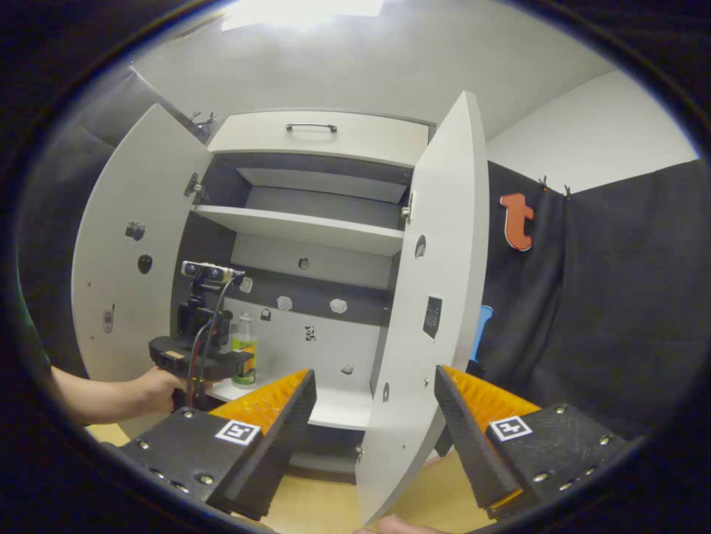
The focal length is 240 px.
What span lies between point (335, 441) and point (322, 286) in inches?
21.50

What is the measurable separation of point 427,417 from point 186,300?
55.3cm

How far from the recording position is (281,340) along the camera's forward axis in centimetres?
66.3

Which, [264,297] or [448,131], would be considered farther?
[264,297]

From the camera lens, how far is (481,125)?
176 millimetres

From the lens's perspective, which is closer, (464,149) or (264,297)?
(464,149)

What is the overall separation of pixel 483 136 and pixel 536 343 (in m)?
1.006

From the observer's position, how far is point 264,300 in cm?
66.7

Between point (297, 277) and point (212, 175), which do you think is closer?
point (212, 175)

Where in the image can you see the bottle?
[243,343]

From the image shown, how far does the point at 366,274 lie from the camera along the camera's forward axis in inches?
27.01

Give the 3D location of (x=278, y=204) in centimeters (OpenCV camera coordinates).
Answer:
(-23.9, -21.7, 68.3)

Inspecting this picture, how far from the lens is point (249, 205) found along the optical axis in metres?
0.673

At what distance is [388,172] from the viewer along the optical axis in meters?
0.473

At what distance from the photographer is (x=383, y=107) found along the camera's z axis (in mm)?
1792

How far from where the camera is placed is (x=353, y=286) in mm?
683

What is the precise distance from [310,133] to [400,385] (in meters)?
0.545

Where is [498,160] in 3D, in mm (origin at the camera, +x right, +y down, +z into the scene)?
(1310, -1147, 1729)
